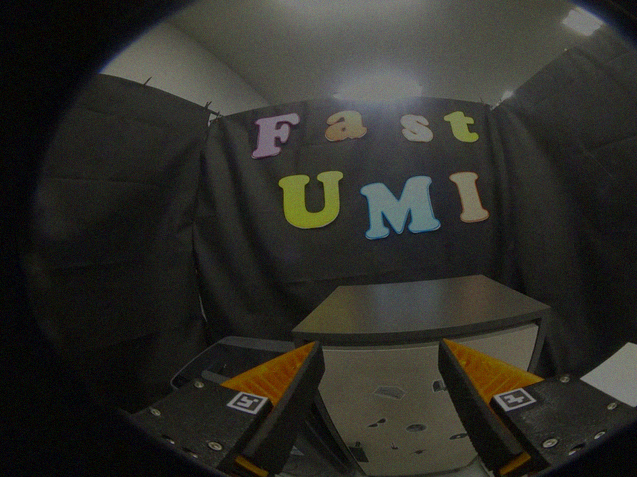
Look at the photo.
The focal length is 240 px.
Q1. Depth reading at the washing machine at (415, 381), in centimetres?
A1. 25.3 centimeters.

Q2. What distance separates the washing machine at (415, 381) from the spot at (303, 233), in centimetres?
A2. 96.6 centimeters.

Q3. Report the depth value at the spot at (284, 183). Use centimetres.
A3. 121.2 centimeters.

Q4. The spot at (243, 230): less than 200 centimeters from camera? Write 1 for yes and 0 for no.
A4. 1

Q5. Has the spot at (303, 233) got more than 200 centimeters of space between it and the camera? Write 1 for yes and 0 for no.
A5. 0

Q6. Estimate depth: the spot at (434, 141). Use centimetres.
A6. 106.9 centimeters.

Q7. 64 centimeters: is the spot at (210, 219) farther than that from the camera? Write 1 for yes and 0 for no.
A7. 1

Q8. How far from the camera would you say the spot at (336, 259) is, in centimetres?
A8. 111.9 centimeters.

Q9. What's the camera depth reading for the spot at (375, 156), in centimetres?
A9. 113.8 centimeters.

